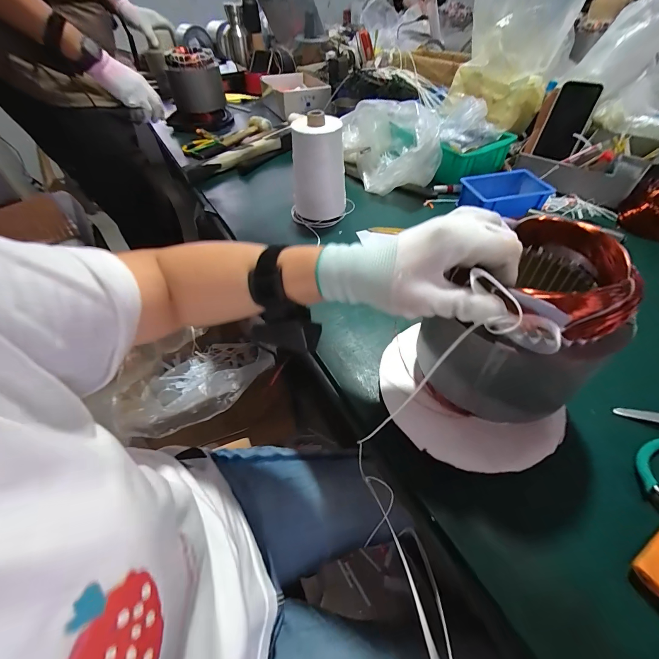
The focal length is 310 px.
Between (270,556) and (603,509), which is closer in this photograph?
(603,509)

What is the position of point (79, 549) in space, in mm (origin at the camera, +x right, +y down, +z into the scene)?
(-126, 111, 158)

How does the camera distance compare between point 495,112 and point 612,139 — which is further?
point 495,112

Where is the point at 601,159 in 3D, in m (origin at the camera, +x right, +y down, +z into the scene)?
(0.527, -0.329, 0.606)

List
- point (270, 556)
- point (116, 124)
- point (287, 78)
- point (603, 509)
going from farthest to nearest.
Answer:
point (287, 78), point (116, 124), point (270, 556), point (603, 509)

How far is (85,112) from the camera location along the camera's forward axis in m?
0.782

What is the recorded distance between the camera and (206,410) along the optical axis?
681mm

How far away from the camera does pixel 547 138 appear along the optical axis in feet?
2.137

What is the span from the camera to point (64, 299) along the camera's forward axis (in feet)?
0.699

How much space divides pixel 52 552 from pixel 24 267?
165 millimetres

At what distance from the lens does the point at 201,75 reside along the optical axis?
0.909 meters

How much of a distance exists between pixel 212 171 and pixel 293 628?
33.94 inches

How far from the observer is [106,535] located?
17.2cm

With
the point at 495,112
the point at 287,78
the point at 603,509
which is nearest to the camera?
the point at 603,509

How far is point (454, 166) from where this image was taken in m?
0.657

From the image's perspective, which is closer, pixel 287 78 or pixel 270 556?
pixel 270 556

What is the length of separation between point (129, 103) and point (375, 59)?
82.1cm

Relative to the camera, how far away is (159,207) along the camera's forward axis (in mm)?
1044

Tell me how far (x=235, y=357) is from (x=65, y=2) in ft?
3.067

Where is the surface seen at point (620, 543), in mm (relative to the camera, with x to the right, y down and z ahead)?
(247, 182, 265)

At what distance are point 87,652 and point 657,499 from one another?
0.434 m

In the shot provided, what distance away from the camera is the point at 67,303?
0.702 ft

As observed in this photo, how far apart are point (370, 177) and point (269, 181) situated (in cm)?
23.0
